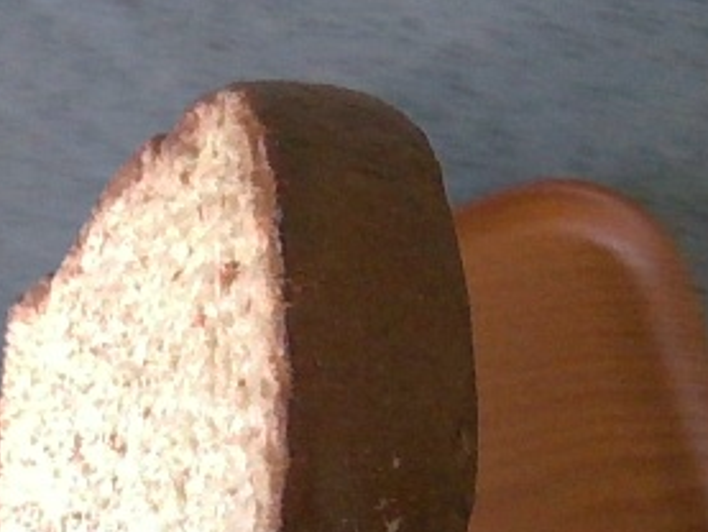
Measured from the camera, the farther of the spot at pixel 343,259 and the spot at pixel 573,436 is the spot at pixel 573,436.
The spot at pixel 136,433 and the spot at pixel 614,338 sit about 13.6 centimetres from each other.
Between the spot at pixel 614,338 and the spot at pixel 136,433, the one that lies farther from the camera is the spot at pixel 614,338.
